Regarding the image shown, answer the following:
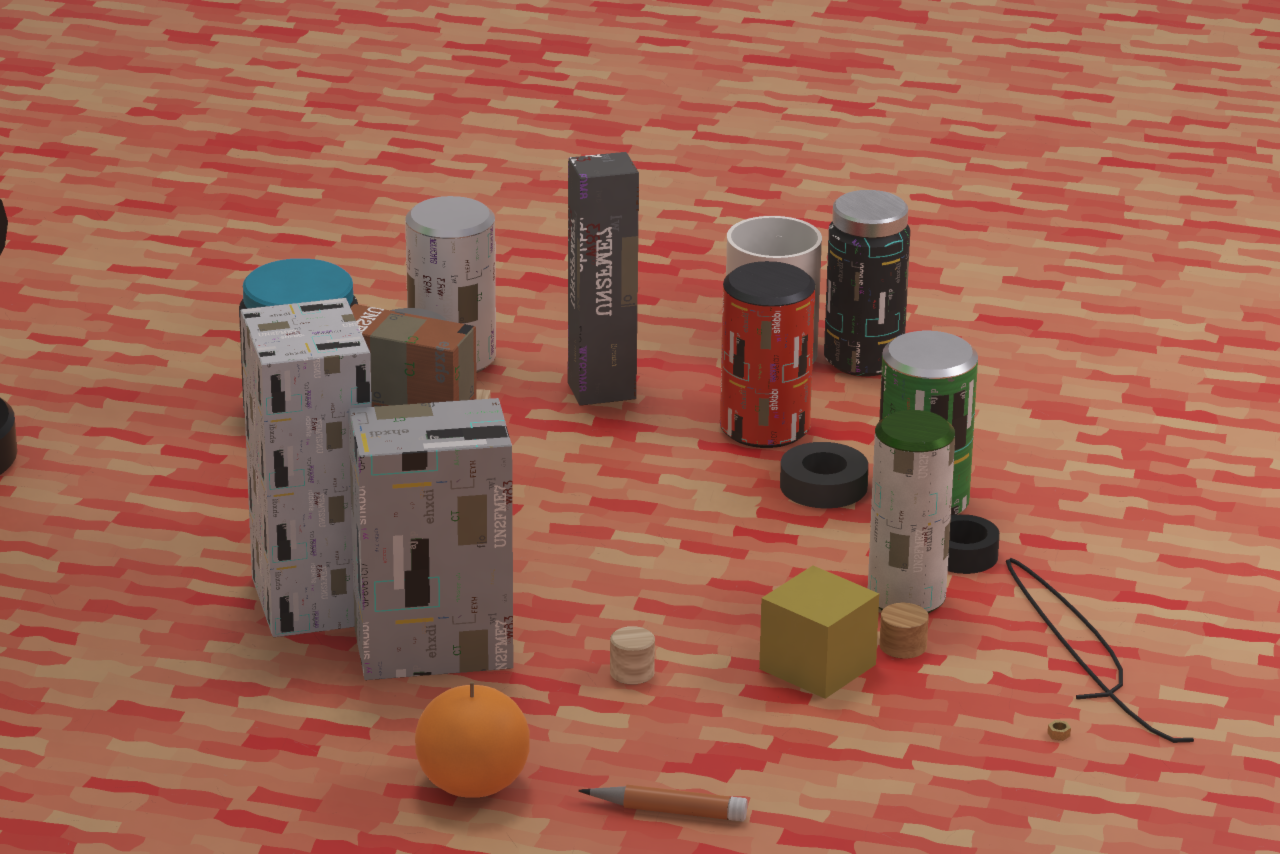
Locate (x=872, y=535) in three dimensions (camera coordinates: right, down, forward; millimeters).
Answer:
(155, 73, 2599)

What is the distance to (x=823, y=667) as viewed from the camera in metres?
2.51

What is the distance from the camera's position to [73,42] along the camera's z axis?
3442mm

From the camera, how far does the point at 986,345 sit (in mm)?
2956

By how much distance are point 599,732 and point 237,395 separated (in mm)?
522

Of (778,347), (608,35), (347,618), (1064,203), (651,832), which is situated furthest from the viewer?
(608,35)

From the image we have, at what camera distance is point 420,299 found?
2.87 m

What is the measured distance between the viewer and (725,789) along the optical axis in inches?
95.66

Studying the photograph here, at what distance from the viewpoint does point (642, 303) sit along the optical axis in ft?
9.88

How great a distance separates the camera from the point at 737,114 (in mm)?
3323

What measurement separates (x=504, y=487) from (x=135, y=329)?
57.8 centimetres

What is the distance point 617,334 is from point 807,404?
0.15m

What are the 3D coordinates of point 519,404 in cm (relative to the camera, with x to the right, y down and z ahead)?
(-8.9, -1.7, 286.6)

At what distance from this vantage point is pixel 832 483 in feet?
8.96

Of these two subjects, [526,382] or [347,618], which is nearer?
[347,618]

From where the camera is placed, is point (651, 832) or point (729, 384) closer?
point (651, 832)

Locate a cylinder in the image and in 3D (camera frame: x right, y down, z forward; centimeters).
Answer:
[632,655], at (-0.5, 14.8, 252.2)

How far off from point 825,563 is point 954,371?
159 mm
